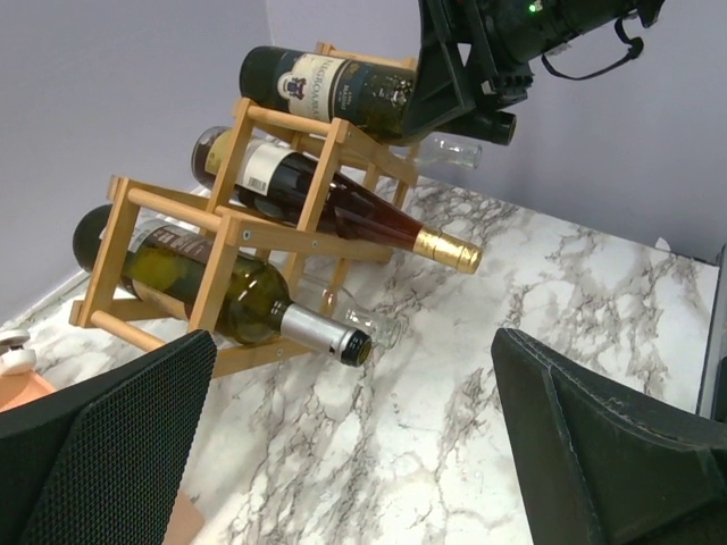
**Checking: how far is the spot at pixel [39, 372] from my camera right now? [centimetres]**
It's about 55.3 cm away.

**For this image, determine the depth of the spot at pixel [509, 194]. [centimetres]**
Roughly 78.2 cm.

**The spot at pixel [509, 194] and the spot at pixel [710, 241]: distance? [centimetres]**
That's roughly 28.5 cm.

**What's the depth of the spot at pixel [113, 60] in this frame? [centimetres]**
Around 61.4 cm.

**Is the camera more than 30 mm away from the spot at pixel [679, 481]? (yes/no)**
Yes

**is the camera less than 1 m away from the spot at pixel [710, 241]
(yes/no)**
Yes

